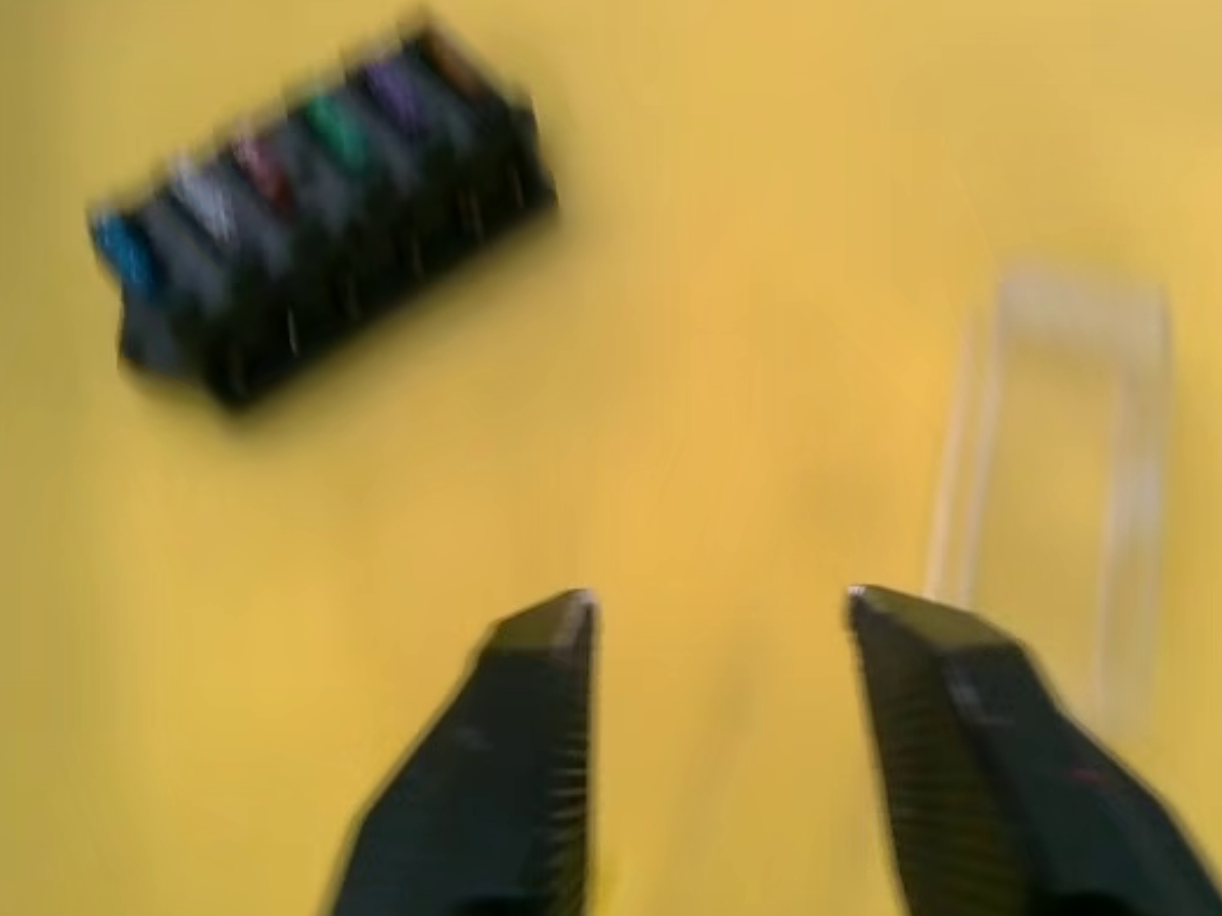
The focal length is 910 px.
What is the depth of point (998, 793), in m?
0.063
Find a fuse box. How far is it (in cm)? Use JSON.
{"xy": [311, 199], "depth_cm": 18.5}
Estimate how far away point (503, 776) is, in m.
0.065
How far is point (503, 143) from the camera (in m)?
0.194
